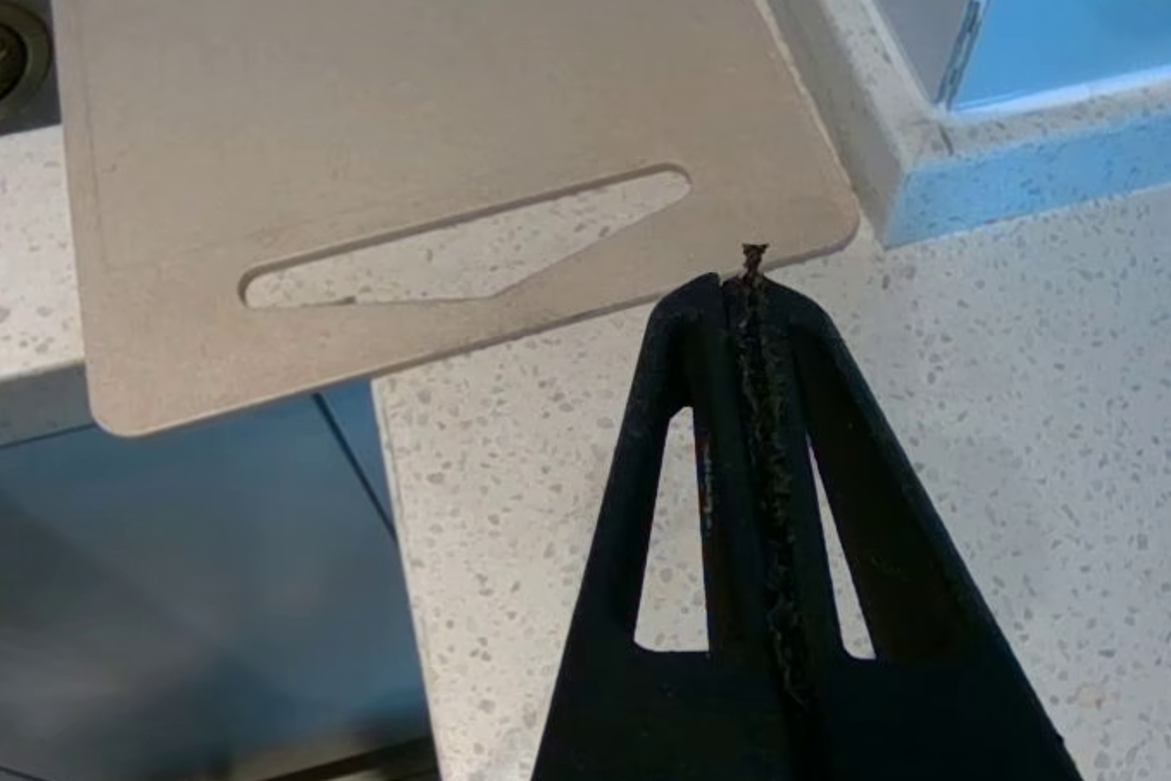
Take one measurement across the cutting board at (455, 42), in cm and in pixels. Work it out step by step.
True size ≈ 25.2 cm
Edges: (62, 84), (758, 10)
Apparent size = sqrt((758 - 62)^2 + (84 - 10)^2) = 700 px
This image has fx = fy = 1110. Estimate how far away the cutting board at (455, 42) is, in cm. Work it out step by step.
Depth = focal length * true size / apparent size = 1110 * 25.2 / 700 = 40.0 cm
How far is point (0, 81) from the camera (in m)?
0.686
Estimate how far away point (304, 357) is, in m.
0.342
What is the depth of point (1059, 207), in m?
0.367
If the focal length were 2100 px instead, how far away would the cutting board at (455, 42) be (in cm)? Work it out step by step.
Depth = focal length * true size / apparent size = 2100 * 25.2 / 700 = 75.6 cm
